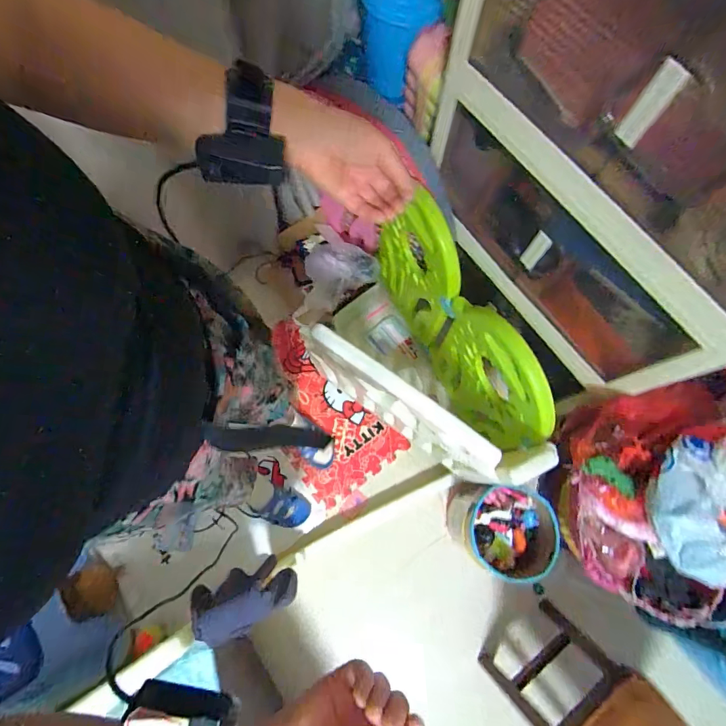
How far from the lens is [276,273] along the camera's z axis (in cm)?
132.5

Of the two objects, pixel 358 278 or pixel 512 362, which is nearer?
pixel 512 362

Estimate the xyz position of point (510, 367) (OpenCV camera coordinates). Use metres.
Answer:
(0.307, 0.010, 0.835)

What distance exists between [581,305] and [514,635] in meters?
0.937

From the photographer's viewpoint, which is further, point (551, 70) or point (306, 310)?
point (306, 310)

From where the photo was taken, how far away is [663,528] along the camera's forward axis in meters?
0.704

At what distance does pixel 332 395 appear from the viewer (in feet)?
4.347

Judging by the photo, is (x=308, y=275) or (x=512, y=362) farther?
(x=308, y=275)

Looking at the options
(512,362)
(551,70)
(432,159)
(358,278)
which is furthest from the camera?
(358,278)

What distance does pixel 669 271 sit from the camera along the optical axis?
0.655 m

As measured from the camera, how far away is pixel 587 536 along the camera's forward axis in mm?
904

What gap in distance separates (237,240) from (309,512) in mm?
890

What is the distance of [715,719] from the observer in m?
1.183

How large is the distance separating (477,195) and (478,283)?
9.21 inches

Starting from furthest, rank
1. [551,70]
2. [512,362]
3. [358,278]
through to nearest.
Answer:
[358,278] > [512,362] > [551,70]

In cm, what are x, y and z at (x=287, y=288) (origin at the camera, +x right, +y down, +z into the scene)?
(-24.4, -24.2, 130.4)

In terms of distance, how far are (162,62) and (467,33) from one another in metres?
0.666

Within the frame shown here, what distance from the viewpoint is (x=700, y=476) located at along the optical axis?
68.3 centimetres

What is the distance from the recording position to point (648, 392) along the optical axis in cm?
81.3

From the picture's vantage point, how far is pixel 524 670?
3.444 ft

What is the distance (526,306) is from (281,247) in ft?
2.590

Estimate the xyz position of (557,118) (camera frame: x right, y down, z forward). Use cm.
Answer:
(33.8, -42.4, 69.6)

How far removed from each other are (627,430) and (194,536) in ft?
3.946
